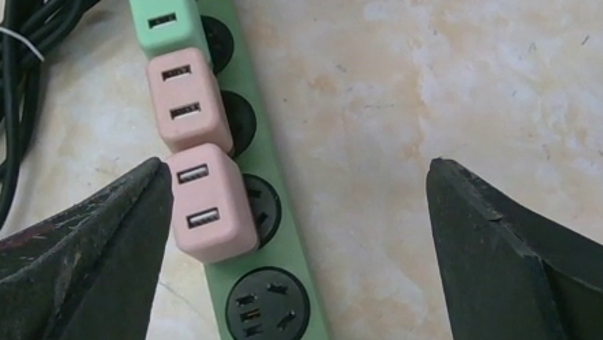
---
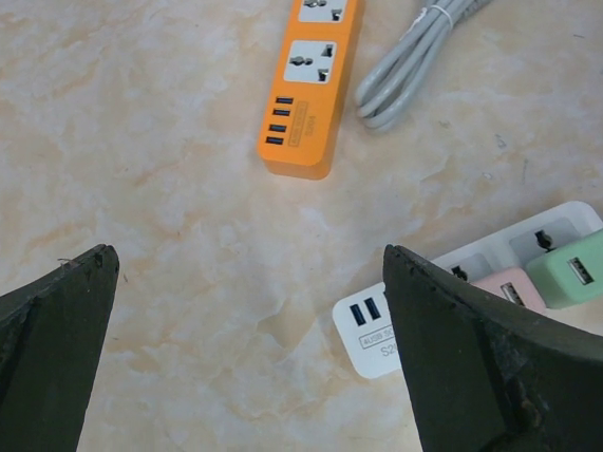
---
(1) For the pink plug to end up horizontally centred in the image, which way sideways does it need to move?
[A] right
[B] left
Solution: B
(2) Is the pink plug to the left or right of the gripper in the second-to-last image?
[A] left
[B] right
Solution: A
